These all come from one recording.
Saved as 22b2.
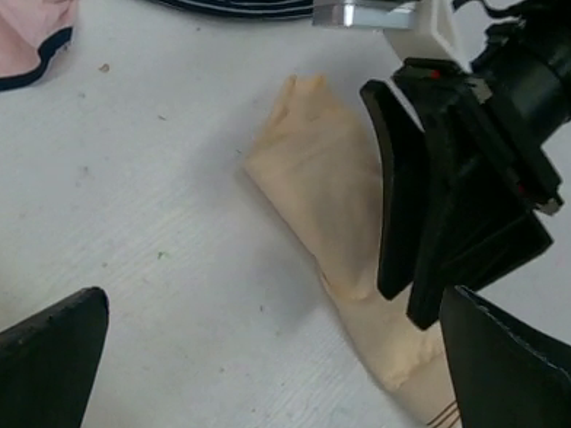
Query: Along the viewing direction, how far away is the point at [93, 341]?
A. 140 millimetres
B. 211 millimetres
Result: A
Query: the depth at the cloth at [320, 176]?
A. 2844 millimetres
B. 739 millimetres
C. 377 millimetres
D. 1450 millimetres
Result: C
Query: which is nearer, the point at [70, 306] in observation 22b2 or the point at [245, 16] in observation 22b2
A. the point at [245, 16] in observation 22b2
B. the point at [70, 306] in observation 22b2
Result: B
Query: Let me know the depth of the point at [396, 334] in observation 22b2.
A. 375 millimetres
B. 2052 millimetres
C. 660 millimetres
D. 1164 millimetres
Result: A
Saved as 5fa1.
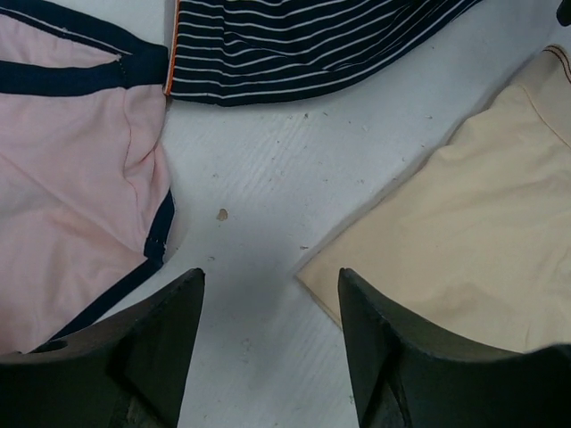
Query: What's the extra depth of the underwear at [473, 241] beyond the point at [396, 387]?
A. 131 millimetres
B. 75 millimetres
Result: A
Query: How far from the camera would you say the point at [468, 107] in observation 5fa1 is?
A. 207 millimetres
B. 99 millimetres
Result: A
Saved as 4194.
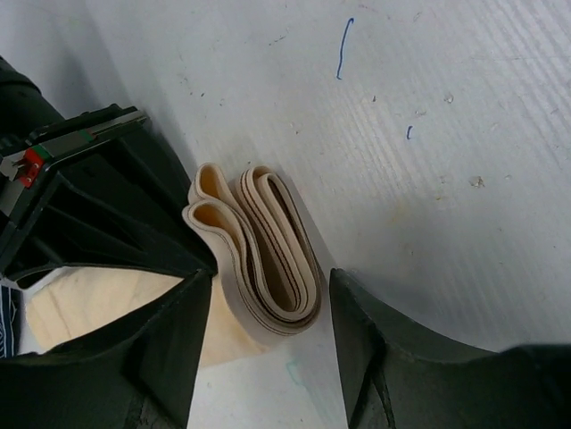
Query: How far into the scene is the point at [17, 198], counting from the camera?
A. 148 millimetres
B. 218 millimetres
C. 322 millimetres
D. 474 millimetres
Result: A
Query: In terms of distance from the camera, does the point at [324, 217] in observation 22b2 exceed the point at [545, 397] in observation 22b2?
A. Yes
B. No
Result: A
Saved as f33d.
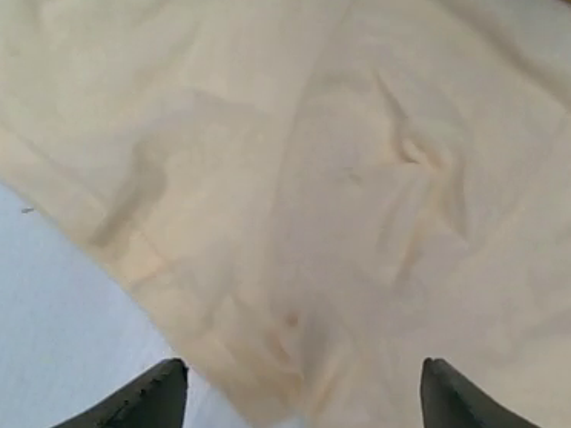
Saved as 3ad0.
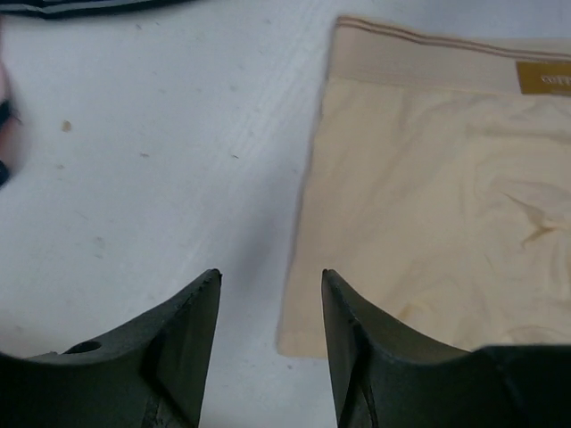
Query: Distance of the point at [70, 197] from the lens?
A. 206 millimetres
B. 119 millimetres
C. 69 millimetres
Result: A
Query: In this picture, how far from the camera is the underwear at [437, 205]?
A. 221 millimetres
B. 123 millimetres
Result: A
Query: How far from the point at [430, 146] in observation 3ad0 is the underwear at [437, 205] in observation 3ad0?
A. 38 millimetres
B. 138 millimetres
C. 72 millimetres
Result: A
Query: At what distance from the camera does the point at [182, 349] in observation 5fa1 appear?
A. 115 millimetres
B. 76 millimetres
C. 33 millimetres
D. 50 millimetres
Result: A
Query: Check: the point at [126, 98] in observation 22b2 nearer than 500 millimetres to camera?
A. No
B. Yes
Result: B
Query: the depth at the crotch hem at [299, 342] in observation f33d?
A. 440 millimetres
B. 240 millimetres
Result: B
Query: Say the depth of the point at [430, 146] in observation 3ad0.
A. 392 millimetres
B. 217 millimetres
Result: B
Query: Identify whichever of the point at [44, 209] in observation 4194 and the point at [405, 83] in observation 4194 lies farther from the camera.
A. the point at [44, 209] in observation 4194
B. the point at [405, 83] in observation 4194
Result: A
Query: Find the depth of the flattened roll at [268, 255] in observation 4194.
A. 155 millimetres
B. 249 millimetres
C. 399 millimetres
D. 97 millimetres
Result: A
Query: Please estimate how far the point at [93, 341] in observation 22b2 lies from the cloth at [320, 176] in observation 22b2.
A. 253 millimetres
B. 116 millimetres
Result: A
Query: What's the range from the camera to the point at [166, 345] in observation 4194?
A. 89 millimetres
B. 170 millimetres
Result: A
